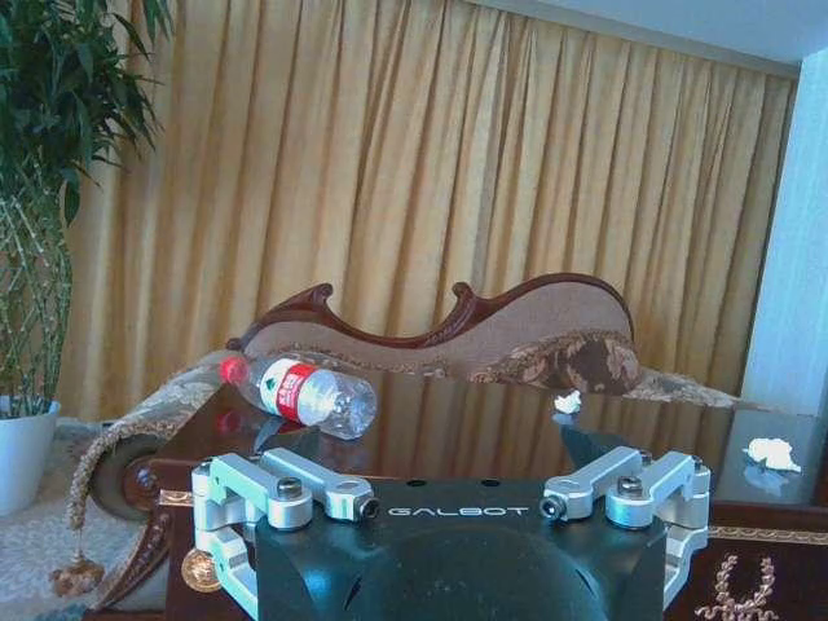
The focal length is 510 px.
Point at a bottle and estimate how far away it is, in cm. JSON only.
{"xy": [291, 388], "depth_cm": 53.8}
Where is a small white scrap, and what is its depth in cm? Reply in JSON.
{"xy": [766, 452], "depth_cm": 64.7}
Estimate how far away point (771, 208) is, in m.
2.929
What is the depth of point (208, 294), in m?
2.469
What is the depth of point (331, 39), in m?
2.440
